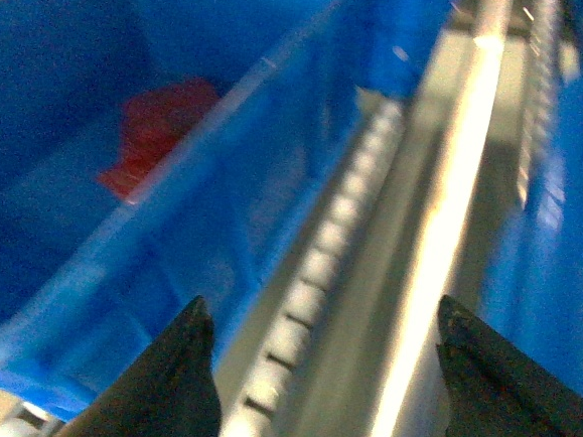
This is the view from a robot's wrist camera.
I need to know which of the roller track at (310, 294) and the blue box at (88, 171) is farther from the camera. Answer in a sentence.
Between the blue box at (88, 171) and the roller track at (310, 294), the one that lies farther from the camera is the blue box.

the depth at the point at (536, 93)? Use m. Answer in a sentence.
The point at (536, 93) sits 0.505 m from the camera.

Which is the far one, the point at (230, 128) or the point at (503, 428)? Answer in a sentence.
Comparing the point at (230, 128) with the point at (503, 428), the object at greater depth is the point at (230, 128).

Less than 0.7 m between the lens and the point at (344, 96)?
yes

So how far away from us is the point at (318, 237) in this picture? Use m. Answer in a sentence.
Looking through the camera, the point at (318, 237) is about 0.386 m away.

